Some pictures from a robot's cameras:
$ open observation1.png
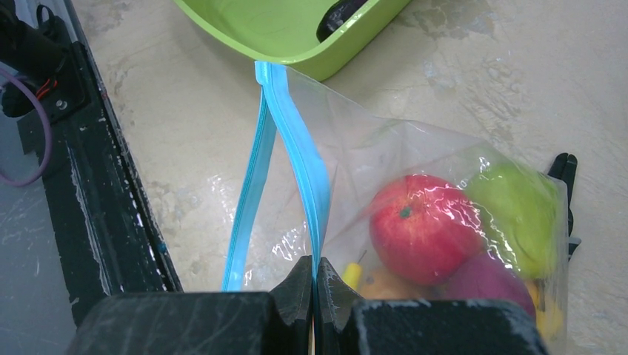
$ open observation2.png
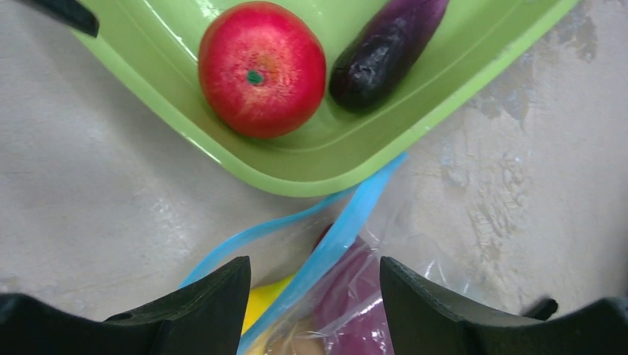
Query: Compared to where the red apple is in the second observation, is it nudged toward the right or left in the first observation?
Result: right
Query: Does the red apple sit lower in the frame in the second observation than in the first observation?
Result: no
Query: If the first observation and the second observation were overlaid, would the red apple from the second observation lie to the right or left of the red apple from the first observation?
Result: left
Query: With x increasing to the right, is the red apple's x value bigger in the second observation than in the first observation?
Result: no
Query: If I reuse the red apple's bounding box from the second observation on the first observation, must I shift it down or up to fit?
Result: down
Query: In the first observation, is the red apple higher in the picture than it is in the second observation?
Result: no
